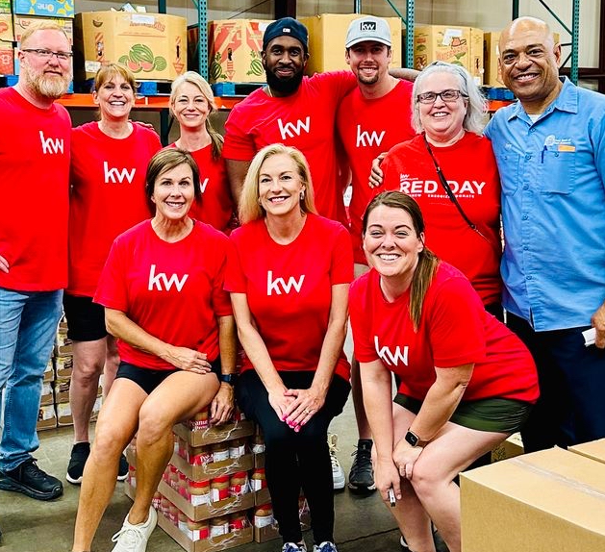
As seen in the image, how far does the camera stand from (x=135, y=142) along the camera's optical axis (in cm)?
381

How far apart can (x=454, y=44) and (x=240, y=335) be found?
249 inches

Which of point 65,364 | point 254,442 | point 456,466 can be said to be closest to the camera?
point 456,466

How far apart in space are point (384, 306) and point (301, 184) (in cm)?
64

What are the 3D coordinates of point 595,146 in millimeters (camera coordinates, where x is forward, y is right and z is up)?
(2851, 962, 424)

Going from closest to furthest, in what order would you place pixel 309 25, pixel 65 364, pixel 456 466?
pixel 456 466 → pixel 65 364 → pixel 309 25

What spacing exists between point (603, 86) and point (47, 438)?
33.1 feet

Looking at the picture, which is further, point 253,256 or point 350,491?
point 350,491

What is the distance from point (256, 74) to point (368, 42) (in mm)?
4226

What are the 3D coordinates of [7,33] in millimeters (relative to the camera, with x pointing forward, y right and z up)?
(6685, -2313, 1902)

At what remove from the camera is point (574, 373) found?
296 cm

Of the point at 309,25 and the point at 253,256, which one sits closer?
the point at 253,256

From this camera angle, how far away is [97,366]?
3.89 meters

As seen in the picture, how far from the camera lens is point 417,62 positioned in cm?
897

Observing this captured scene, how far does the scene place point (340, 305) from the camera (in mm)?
3256

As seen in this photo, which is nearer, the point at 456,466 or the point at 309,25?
the point at 456,466

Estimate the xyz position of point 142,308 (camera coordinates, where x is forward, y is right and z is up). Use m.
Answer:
(3.30, -0.62, -0.12)

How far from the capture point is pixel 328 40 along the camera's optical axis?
307 inches

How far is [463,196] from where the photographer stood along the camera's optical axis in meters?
3.08

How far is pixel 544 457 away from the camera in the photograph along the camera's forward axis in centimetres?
250

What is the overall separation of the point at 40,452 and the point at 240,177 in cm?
185

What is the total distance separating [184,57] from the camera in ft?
24.6

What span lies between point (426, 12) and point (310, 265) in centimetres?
891
